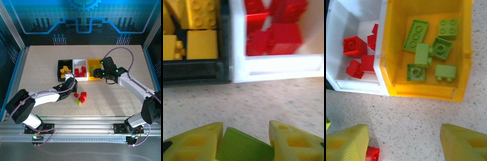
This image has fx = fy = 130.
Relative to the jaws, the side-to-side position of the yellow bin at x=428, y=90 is thirty-nine millimetres right.
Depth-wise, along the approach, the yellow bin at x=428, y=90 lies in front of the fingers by one hundred nine millimetres.
